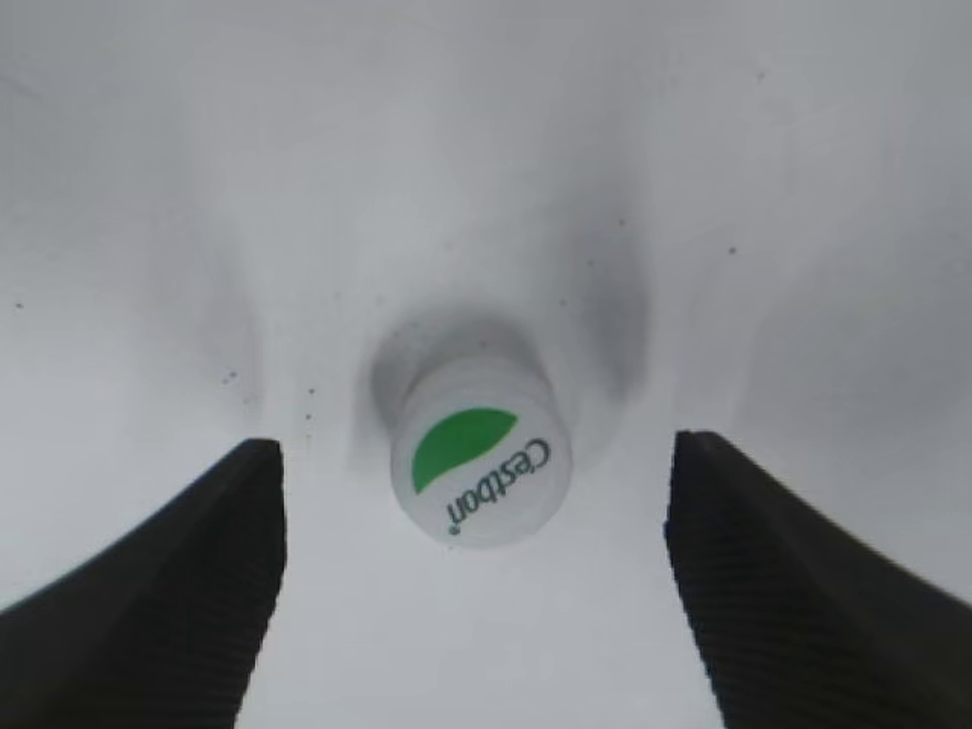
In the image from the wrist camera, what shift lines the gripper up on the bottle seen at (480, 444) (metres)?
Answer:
left by 0.000 meters / up by 0.008 meters
